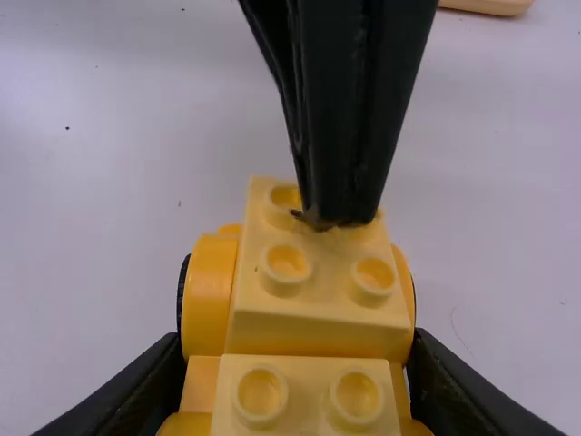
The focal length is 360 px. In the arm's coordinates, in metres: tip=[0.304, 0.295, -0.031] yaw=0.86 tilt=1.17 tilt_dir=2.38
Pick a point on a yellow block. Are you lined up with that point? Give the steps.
Yellow block: pixel (315, 294)
Spot straight below the gripper: (294, 352)
Gap right in the image ≈ 0.001 m
Gap up in the image ≈ -0.002 m
Image right, in the arm's axes = (cos(yaw), sin(yaw)) = (cos(0.86), sin(0.86)) = (0.652, 0.758)
Image up, in the arm's axes = (-sin(yaw), cos(yaw)) = (-0.758, 0.652)
Move = gap right · image right + gap up · image up = 0.001 · (0.652, 0.758) + (-0.002) · (-0.758, 0.652) = (0.002, -0.001) m
New position = tip + move = (0.304, 0.295) + (0.002, -0.001) = (0.306, 0.294) m
Length of the move = √(0.002² + (-0.001)²) = 0.002 m
Lined up (within 0.02 m)? 0.002 < 0.02, so yes
